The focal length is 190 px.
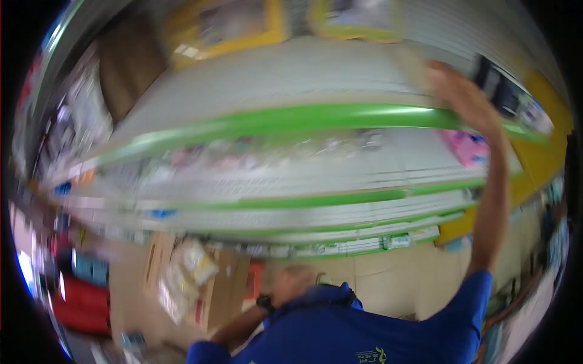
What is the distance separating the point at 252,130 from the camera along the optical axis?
0.451 metres

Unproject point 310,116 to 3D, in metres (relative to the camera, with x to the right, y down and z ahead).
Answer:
(0.036, -0.152, 0.434)

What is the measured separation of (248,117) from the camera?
0.438 meters

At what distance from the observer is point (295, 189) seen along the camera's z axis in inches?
19.19

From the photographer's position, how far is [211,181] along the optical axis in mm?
509

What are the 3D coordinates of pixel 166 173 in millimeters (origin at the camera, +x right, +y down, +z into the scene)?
(-450, -21, 538)

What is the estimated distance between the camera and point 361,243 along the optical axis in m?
1.369

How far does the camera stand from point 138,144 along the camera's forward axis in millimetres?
438

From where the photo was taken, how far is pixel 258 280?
4.434 ft

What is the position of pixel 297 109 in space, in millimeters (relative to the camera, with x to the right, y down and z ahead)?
(4, -167, 426)

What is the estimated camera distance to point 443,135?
0.471m

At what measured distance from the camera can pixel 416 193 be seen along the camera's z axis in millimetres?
449
